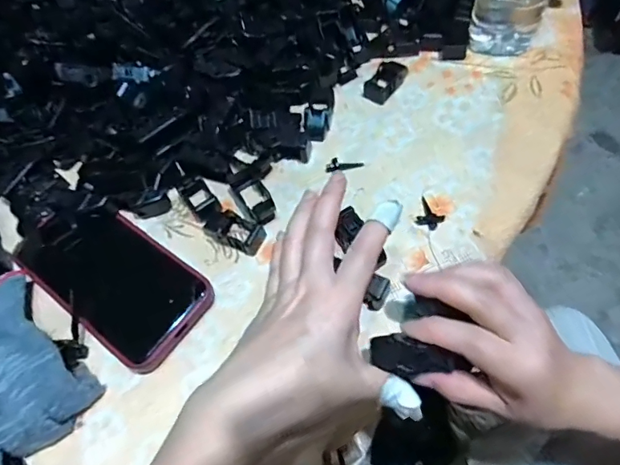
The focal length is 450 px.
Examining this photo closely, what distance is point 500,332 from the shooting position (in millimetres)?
254

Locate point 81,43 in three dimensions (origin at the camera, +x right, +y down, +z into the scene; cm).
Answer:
(-20.3, -16.8, 41.1)

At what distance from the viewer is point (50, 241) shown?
340mm

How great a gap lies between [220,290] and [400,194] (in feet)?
0.527

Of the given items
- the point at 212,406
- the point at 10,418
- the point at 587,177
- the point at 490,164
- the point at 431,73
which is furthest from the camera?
the point at 587,177

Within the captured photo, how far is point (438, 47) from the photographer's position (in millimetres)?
439

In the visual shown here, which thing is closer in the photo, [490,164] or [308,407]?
[308,407]

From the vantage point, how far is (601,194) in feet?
4.176

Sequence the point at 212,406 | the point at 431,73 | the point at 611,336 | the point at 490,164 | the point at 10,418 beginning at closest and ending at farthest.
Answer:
the point at 212,406, the point at 10,418, the point at 490,164, the point at 431,73, the point at 611,336

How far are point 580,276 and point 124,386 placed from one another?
3.880ft

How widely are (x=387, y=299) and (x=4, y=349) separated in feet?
0.838

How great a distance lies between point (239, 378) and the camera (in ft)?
0.767

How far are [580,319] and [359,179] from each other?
0.429 m

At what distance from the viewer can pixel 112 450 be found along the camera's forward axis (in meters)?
0.296

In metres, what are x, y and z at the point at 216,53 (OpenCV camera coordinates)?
(-0.083, -0.160, 0.408)

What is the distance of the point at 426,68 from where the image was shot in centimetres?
43.2

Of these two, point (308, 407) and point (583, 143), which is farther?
point (583, 143)

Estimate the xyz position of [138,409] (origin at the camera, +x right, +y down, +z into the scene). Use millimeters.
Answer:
(-114, 118, 305)

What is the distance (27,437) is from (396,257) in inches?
10.50

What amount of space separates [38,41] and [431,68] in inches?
14.16

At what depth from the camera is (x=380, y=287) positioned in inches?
12.06

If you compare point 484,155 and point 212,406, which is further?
point 484,155

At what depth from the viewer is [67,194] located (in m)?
0.360
